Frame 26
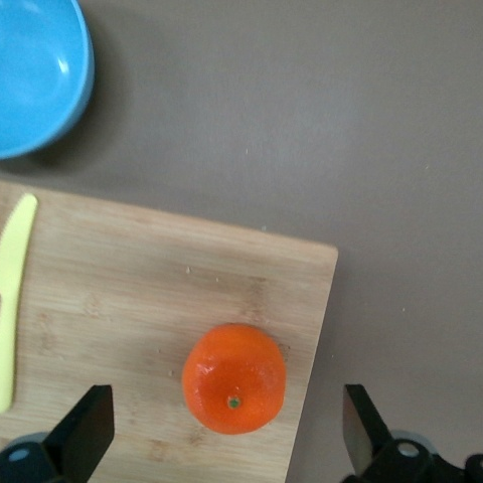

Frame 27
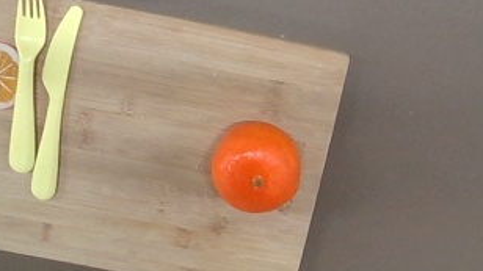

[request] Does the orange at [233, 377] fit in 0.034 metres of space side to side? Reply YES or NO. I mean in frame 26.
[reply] NO
